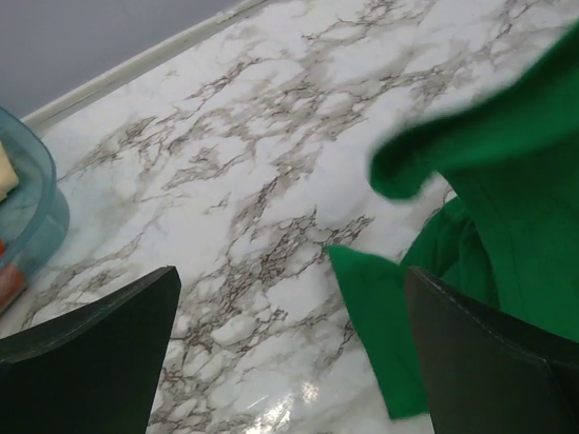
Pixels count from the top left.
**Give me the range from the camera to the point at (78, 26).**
479 mm

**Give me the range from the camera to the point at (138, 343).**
116 mm

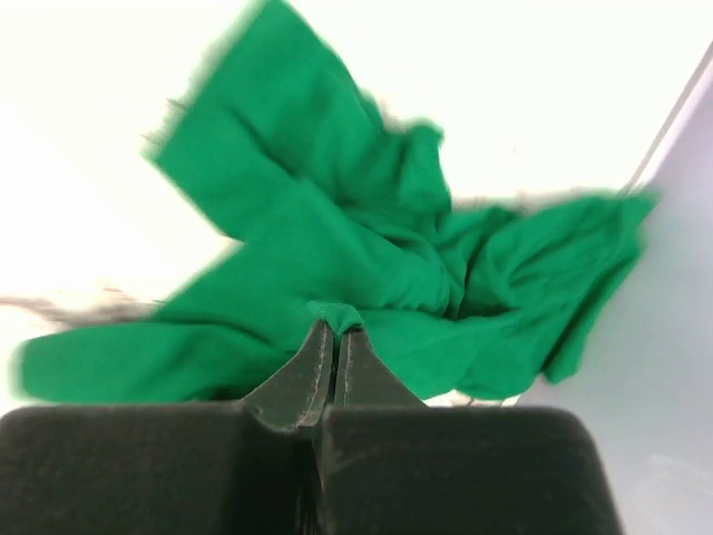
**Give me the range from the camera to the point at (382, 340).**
250 mm

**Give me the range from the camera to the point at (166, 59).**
236 mm

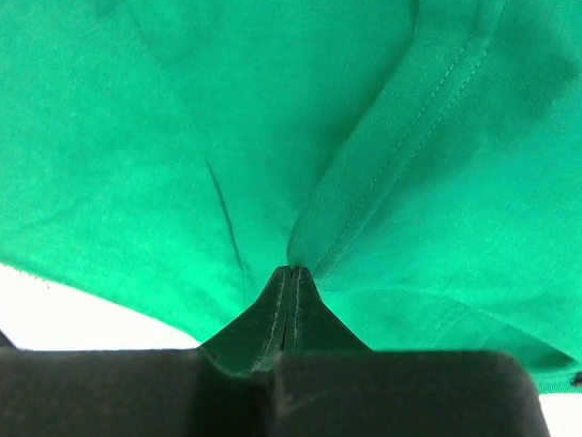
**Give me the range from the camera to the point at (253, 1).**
132 mm

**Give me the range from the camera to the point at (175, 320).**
235 mm

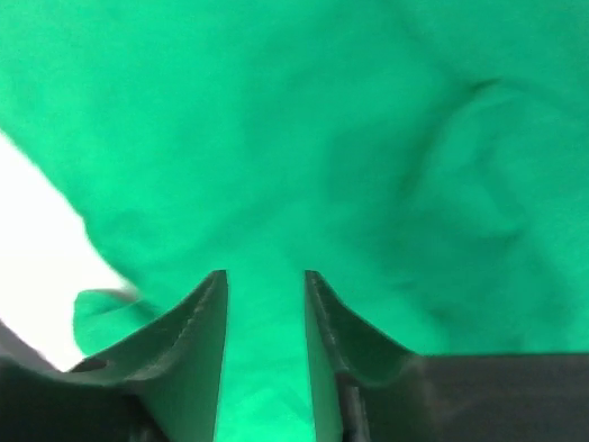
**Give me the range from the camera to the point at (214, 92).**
172 mm

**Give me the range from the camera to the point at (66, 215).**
240 mm

